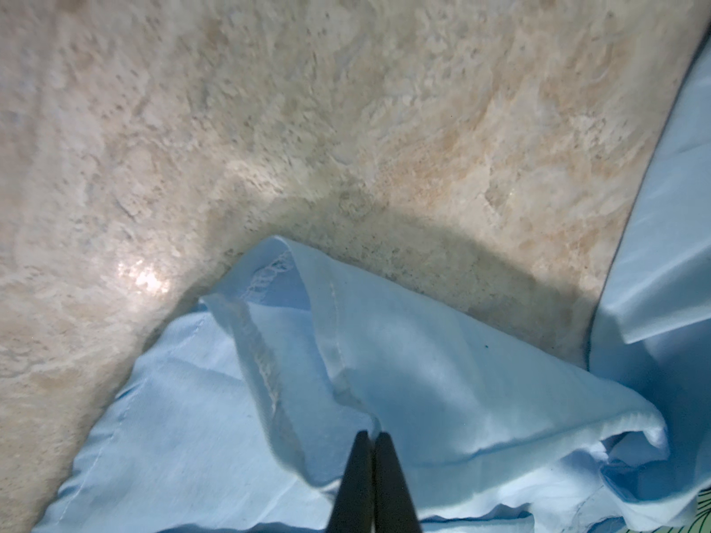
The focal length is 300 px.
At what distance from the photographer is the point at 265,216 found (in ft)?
0.335

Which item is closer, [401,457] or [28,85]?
[28,85]

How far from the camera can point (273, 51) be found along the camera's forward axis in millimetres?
81

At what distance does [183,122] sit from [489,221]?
0.113 metres

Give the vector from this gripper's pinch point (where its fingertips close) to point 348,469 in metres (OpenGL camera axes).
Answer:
(-0.005, 0.004, 0.017)

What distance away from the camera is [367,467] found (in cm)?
7.5

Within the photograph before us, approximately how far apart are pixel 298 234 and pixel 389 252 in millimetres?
36

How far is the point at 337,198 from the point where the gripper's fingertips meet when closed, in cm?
7.6

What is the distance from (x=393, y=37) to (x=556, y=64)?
59 mm

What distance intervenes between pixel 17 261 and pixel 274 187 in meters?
0.076

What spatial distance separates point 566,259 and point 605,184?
0.119ft

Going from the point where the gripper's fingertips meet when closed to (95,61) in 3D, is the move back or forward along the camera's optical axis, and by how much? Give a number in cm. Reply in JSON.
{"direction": "back", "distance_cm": 1.8}

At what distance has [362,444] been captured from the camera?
0.282 ft

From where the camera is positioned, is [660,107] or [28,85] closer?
[28,85]

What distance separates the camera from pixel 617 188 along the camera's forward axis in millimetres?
133

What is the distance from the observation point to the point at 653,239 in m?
0.155

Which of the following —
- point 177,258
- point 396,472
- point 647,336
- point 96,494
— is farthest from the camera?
point 647,336

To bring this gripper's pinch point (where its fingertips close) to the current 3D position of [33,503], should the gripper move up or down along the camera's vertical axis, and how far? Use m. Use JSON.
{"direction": "down", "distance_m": 0.048}

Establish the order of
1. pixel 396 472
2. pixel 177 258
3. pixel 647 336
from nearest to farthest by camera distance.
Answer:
1. pixel 396 472
2. pixel 177 258
3. pixel 647 336

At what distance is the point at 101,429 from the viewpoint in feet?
0.419

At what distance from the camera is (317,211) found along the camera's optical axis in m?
0.105

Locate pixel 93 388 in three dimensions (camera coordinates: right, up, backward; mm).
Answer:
(-100, -44, -118)

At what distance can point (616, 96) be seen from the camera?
4.36 inches

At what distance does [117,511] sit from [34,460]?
4.3 centimetres

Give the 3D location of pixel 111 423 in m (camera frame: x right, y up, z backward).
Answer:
(-0.101, -0.061, -0.128)

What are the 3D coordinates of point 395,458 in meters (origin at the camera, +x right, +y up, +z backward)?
(0.011, -0.049, -0.080)

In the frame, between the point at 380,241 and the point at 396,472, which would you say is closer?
the point at 396,472
